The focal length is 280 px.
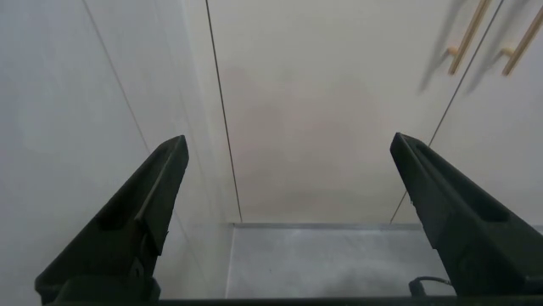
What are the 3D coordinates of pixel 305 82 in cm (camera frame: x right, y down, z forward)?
(5.5, -11.6, 44.4)

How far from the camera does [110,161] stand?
0.215 metres

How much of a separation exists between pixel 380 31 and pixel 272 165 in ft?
1.058

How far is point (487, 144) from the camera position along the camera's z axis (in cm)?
51.2

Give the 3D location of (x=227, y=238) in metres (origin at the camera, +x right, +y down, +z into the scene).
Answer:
(-0.114, 0.222, 0.737)

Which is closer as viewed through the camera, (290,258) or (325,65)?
(325,65)

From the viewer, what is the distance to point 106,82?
20.8 cm

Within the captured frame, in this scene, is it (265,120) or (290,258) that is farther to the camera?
(290,258)

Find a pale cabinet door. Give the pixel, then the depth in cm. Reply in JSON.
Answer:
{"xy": [322, 110], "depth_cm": 47.9}

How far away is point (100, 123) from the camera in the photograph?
0.202 m

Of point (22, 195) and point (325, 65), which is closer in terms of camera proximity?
point (22, 195)

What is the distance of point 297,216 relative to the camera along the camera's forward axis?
0.719 metres

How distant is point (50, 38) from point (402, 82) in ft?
1.408

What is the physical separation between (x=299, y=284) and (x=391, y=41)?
0.611 metres

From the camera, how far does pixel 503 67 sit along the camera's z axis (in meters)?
0.404

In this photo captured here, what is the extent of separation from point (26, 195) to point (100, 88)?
9.1cm

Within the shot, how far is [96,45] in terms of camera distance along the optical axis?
195 mm

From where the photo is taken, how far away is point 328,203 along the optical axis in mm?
672
